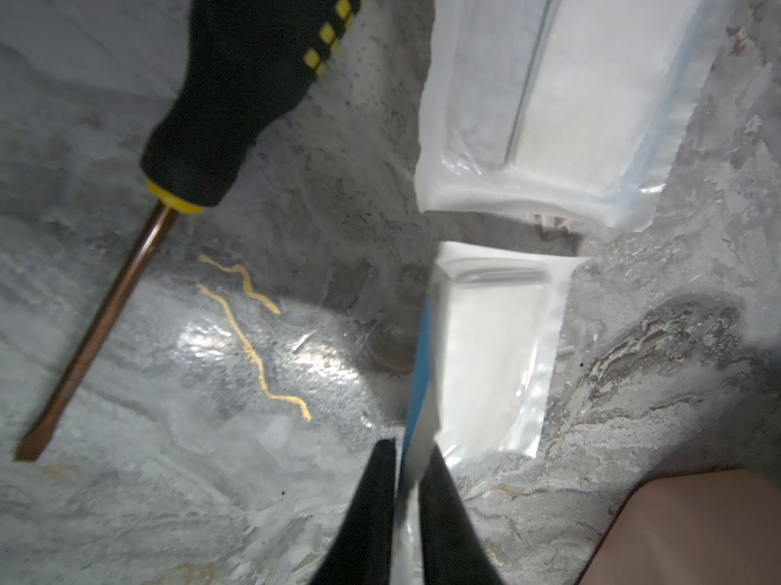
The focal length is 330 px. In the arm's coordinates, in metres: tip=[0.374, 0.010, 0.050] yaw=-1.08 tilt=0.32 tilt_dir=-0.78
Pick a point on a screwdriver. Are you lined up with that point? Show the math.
Screwdriver: pixel (221, 101)
Spot straight below the gripper: (378, 373)
Gap right in the image ~ -0.035 m
Gap up in the image ~ 0.089 m
Image right, in the arm's axes = (cos(yaw), sin(yaw)) = (cos(-1.08), sin(-1.08)) = (0.471, -0.882)
Image up, in the arm's axes = (-sin(yaw), cos(yaw)) = (0.882, 0.471)
Move = gap right * image right + gap up * image up = -0.035 * (0.471, -0.882) + 0.089 * (0.882, 0.471) = (0.062, 0.073) m
Goal = tip + move = (0.374, 0.010) + (0.062, 0.073) = (0.436, 0.083) m
Length of the move = sqrt(0.062**2 + 0.073**2) = 0.096 m
Lined up (within 0.02 m)? 0.096 >= 0.02, so no
